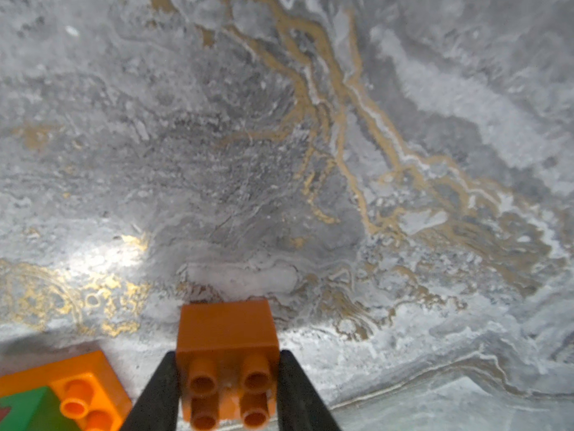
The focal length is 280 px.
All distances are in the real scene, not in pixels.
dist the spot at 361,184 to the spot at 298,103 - 1.3 inches
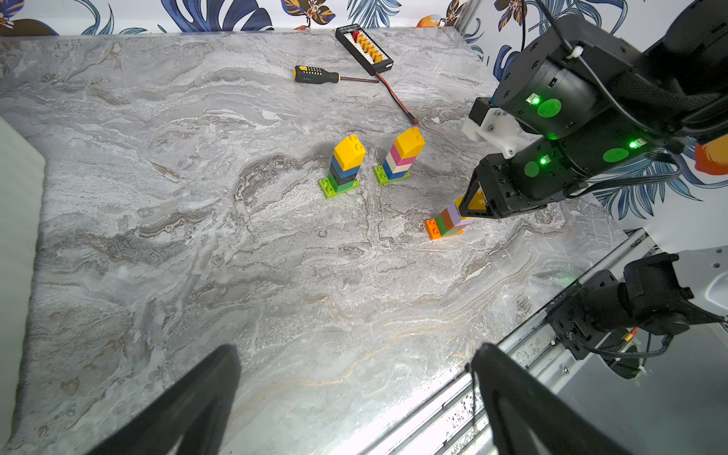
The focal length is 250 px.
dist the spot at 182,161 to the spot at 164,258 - 5.6 inches
